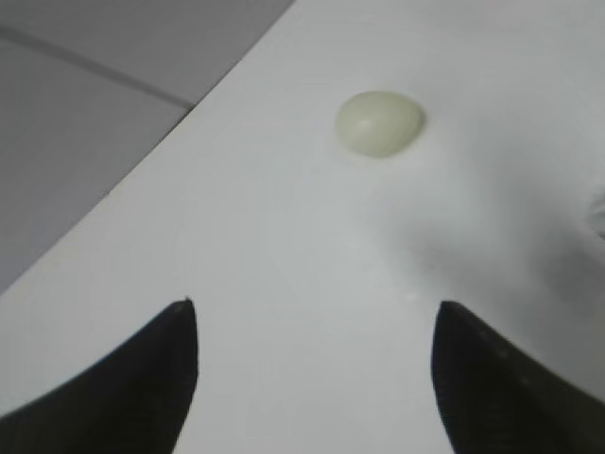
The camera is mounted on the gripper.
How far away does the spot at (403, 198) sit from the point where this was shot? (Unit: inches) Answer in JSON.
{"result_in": 13.6}
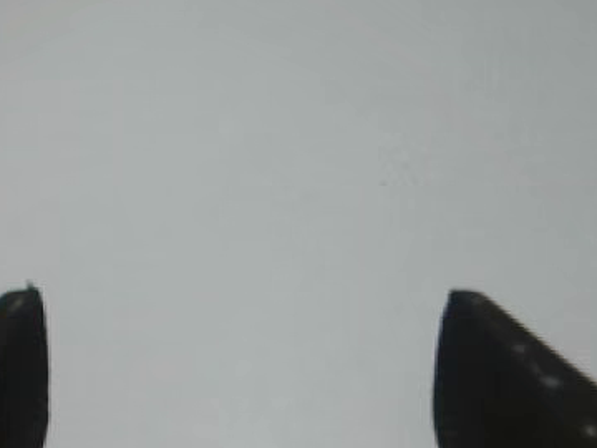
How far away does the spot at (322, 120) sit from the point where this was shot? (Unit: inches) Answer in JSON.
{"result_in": 18.5}
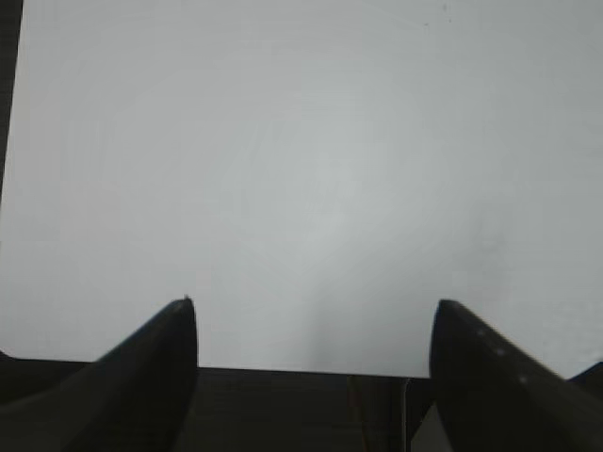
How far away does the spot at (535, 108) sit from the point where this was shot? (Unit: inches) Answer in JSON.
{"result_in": 11.8}
